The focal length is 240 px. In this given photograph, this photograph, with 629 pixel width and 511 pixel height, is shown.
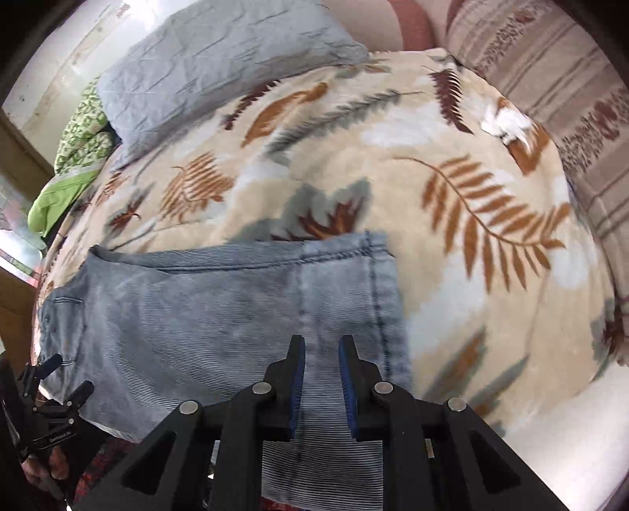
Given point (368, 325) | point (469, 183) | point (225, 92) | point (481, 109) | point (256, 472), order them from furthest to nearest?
point (225, 92) > point (481, 109) > point (469, 183) > point (368, 325) > point (256, 472)

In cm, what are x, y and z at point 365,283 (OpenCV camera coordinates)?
(2.9, 0.4, 15.0)

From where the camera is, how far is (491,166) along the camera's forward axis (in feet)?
0.611

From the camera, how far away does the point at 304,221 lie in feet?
0.683

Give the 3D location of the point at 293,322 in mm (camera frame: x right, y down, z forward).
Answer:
(-17, 30, 160)

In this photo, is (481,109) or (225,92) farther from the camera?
(225,92)

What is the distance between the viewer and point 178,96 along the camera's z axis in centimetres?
32.9

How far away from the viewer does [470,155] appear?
7.75 inches

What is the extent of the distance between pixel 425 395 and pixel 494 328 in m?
0.069

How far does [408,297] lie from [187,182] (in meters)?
0.323

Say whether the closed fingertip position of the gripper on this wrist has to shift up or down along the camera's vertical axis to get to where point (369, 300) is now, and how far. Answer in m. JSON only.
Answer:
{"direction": "up", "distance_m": 0.022}

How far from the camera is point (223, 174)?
27.6 cm

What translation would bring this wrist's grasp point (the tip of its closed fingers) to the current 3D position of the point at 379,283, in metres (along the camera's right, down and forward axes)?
(0.037, -0.032, 0.020)

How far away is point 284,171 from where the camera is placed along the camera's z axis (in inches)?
8.34

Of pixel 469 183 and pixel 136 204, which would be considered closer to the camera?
pixel 469 183

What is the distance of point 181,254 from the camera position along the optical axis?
8.45 inches

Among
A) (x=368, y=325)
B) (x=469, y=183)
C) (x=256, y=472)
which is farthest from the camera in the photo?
(x=469, y=183)

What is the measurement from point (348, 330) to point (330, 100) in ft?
1.118

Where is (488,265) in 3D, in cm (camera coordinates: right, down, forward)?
(13.1, -0.9, 15.2)

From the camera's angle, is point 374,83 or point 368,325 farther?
point 374,83

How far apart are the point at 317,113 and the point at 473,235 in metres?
0.266

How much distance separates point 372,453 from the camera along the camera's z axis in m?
0.095

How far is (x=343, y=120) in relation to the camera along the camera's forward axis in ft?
0.881

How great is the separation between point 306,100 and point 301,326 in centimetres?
32.5

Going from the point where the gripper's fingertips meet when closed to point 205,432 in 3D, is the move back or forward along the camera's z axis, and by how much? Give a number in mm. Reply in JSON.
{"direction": "back", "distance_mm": 70}

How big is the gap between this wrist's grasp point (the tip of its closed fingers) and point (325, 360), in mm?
18

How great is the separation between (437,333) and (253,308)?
13.2cm
